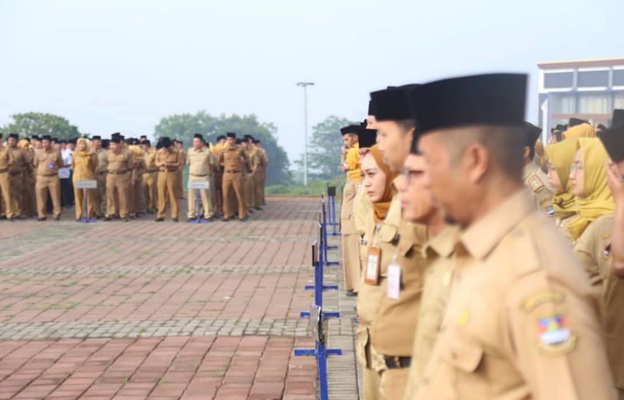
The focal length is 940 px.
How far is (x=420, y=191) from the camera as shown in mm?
2486

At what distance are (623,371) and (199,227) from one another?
55.5 ft

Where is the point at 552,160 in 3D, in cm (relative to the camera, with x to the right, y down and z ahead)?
(133, -22, 525)

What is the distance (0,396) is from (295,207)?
2068cm

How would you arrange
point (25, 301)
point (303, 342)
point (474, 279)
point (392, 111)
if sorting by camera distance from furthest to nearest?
point (25, 301) > point (303, 342) > point (392, 111) > point (474, 279)

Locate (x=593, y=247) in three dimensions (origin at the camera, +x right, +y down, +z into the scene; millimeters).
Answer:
(1127, 190, 3785)

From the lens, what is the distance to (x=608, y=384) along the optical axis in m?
1.69

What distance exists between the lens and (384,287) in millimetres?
3994

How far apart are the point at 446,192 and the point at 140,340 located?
661 cm

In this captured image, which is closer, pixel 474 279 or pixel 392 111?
pixel 474 279

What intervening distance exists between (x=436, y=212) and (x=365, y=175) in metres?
2.03

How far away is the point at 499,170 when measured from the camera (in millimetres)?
1870

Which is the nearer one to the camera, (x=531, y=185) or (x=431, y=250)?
(x=431, y=250)

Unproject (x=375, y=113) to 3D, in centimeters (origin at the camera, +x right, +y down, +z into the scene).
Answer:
(28, -38, 411)

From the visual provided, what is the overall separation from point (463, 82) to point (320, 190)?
146 ft

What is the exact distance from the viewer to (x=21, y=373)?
7.02 m

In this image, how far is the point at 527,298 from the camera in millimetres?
1712

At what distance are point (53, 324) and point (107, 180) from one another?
13437mm

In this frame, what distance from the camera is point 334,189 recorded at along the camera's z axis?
18.6m

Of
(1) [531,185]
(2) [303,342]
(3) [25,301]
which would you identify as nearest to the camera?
(1) [531,185]

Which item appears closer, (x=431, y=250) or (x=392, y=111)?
(x=431, y=250)

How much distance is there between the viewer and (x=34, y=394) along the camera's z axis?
6.41 metres

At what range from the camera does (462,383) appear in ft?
6.15
